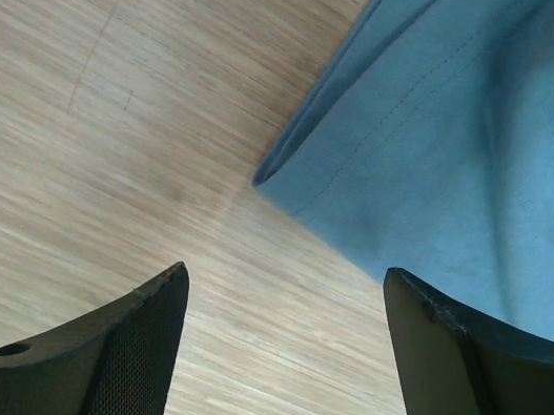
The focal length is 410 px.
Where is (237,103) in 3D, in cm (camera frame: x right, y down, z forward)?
(-1.4, -3.7, 15.1)

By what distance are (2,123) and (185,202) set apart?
0.07m

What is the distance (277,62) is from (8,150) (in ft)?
0.35

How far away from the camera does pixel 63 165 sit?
0.539 ft

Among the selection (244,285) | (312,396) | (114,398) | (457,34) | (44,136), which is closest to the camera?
(114,398)

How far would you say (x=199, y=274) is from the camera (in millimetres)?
183

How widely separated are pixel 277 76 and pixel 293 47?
0.01 metres

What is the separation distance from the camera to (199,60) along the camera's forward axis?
0.478 ft

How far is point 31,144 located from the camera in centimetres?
16.2

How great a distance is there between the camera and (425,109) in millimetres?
148

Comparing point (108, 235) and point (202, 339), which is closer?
point (108, 235)

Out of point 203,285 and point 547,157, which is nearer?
point 547,157

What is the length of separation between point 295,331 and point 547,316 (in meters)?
0.12

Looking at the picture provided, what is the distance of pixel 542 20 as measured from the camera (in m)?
0.13

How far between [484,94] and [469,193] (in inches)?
1.53

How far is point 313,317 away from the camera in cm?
19.1

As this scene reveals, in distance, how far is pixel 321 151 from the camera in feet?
0.50

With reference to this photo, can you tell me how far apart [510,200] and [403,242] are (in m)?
0.04

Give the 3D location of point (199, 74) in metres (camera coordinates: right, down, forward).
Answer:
(-0.027, -0.047, 0.148)

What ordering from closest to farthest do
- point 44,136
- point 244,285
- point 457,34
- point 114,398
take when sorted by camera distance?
point 114,398 → point 457,34 → point 44,136 → point 244,285

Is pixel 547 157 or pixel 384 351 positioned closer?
pixel 547 157

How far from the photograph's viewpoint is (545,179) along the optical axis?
153mm

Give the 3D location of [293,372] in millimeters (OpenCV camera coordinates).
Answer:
(9, 84, 207)
